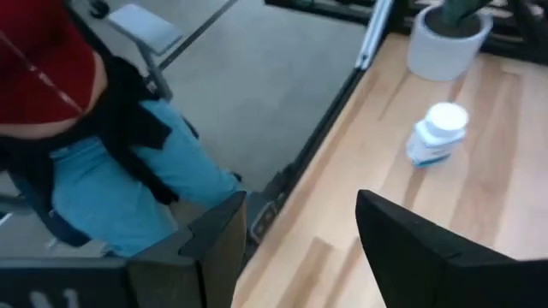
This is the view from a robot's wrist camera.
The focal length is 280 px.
Which way should I slide the picture under the crop box to centre the white bottle located at (x=437, y=132), right or left?
Left

Judging by the camera image, is 'the gripper is not to the left of the white bottle located at (x=437, y=132)' true or false?
False

